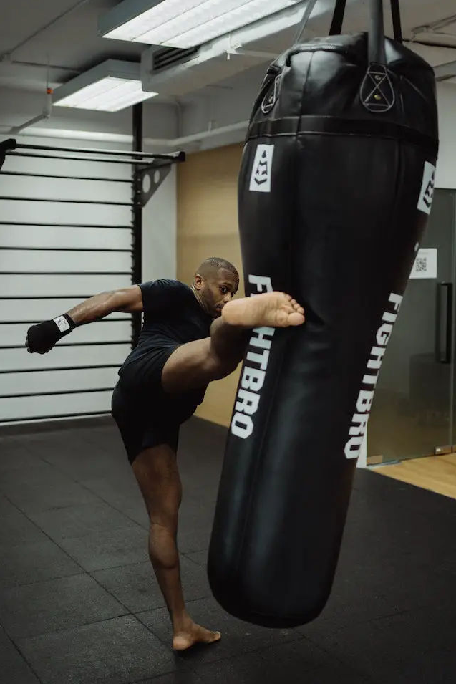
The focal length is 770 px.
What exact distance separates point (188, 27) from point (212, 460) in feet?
9.31

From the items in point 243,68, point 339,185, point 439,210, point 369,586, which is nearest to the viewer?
point 339,185

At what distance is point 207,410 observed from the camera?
693 cm

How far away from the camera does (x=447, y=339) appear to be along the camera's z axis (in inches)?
221

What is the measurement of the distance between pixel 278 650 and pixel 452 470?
9.75ft

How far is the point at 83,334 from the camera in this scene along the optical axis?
22.0 feet

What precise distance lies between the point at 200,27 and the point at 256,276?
2869 millimetres

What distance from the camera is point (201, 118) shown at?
684cm

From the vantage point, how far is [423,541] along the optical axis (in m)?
3.83

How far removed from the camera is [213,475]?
198 inches

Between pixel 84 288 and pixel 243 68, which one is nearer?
pixel 243 68

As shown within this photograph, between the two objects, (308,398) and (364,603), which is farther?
(364,603)

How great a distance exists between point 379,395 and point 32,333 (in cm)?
339

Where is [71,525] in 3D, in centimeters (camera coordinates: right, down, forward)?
(-82, 96, 404)

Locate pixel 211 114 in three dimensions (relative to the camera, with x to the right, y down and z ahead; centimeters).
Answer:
(-14, -197, 671)

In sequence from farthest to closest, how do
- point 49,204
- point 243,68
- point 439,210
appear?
point 49,204, point 439,210, point 243,68

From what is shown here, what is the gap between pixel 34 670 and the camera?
254 cm

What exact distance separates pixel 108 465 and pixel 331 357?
3.87 meters

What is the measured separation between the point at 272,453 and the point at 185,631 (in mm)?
1328

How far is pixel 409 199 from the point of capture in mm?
1618

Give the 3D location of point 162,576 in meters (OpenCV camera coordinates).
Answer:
(-0.22, 0.80, 2.63)

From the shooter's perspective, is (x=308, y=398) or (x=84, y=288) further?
(x=84, y=288)

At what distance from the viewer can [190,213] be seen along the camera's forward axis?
7027 mm
